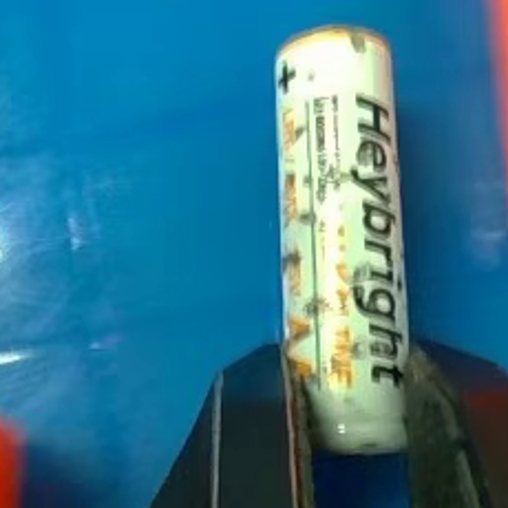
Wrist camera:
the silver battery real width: 1.4 cm
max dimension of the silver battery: 5.0 cm
